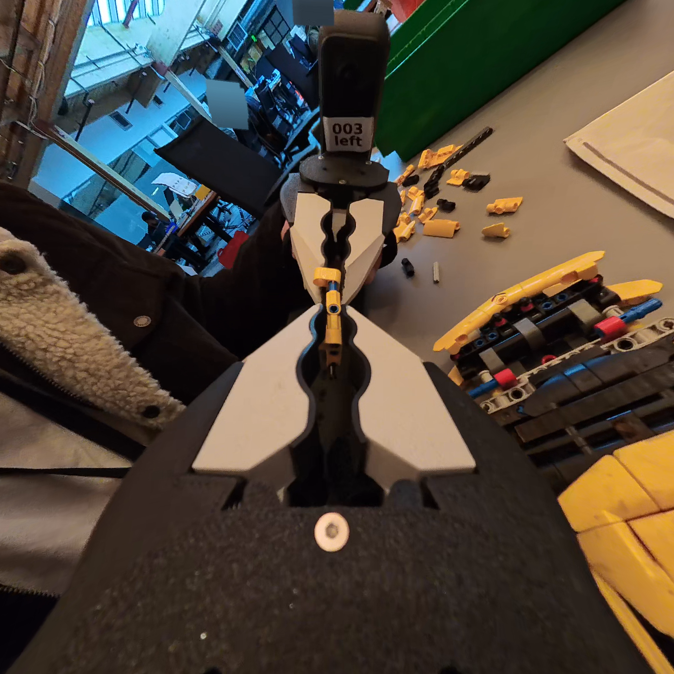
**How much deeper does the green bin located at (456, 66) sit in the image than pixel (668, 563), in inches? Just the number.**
10.2

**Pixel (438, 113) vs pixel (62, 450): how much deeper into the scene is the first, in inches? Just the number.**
5.6

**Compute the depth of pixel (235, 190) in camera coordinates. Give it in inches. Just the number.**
39.5

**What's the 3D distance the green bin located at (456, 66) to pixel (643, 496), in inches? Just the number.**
17.2

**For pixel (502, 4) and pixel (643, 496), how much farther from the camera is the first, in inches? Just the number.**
8.3

